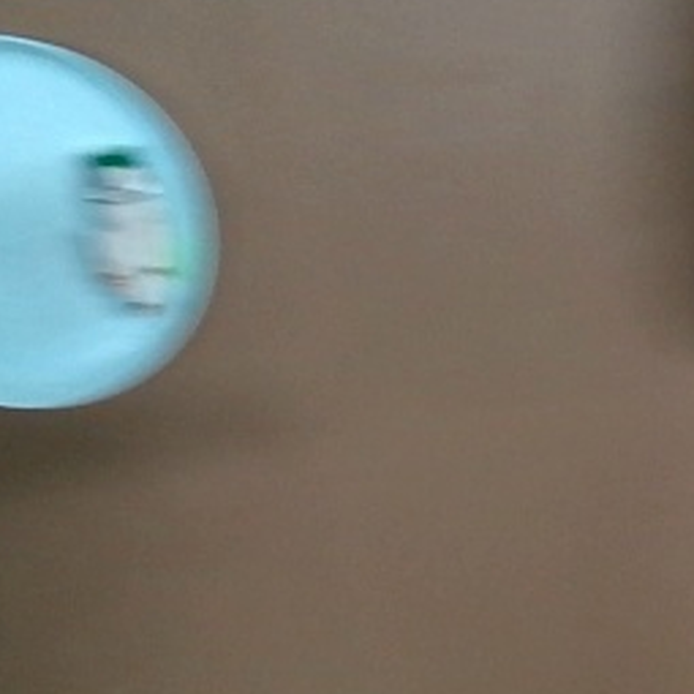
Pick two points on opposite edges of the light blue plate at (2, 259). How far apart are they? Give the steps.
Actual size ~ 18.2 cm
Edge pixels: (2, 36), (2, 404)
Size in pixels = 404 - 36 = 368 px
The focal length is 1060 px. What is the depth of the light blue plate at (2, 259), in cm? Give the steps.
Distance = focal length * actual size / size in pixels = 1060 * 18.2 / 368 = 52.4 cm
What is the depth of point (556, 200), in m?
0.566
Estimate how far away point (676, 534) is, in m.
0.657
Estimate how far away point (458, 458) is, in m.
0.615
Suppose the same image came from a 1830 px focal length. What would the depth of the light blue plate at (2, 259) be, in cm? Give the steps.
Distance = focal length * actual size / size in pixels = 1830 * 18.2 / 368 = 90.5 cm
